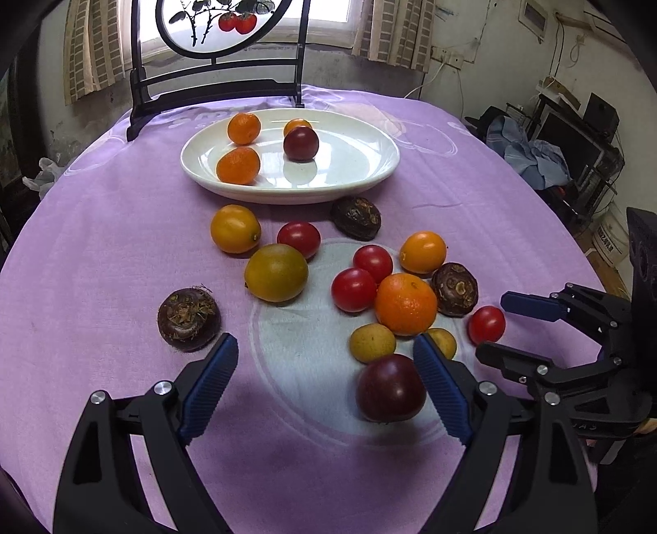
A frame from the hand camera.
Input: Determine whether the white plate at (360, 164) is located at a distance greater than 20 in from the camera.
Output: No
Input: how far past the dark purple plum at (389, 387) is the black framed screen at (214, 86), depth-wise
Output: Around 10.3 in
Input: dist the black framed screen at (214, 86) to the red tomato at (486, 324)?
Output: Around 22.6 in
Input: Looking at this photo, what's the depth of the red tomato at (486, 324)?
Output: Around 6.0 in
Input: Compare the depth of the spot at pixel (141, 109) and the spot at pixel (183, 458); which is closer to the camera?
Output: The spot at pixel (183, 458)
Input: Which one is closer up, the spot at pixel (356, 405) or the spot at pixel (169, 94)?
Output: The spot at pixel (356, 405)
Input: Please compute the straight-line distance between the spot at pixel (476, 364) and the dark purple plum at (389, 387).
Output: Around 3.6 in
